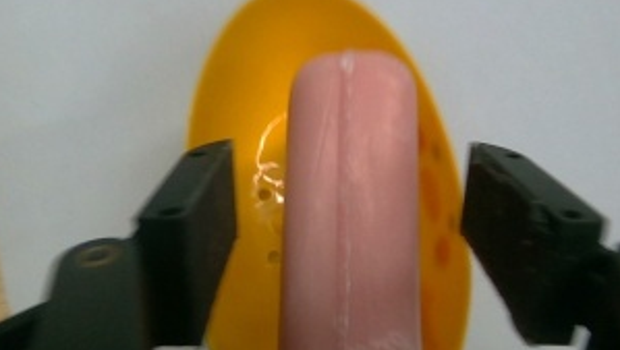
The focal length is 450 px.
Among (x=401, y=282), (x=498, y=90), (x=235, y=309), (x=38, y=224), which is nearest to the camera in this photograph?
(x=401, y=282)

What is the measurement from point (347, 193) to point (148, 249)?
0.128ft

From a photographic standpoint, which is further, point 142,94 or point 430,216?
point 142,94

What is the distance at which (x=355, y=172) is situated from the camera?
0.301 feet

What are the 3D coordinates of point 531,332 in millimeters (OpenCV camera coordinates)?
(39, 28, 77)

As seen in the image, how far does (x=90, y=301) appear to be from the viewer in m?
0.062

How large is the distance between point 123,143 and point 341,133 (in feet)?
0.355

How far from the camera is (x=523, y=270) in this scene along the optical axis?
7.8 cm

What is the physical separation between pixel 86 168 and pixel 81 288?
11.6 cm

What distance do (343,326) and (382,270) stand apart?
0.52 inches

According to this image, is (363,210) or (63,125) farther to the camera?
(63,125)

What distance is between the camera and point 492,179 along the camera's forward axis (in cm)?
8.8

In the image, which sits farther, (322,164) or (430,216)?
(430,216)

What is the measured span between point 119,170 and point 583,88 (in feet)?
0.632

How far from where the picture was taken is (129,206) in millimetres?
166

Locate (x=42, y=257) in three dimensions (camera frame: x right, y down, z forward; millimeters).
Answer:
(-94, 29, 159)

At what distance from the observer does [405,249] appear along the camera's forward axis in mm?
90

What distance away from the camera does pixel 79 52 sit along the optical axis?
0.579 ft

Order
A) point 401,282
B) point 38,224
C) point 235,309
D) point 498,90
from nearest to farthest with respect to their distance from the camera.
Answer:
point 401,282, point 235,309, point 38,224, point 498,90

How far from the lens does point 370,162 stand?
0.303 feet

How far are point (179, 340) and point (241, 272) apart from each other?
58 mm

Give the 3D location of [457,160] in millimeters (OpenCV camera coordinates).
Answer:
(59, -6, 179)

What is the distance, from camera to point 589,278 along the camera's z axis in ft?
0.234
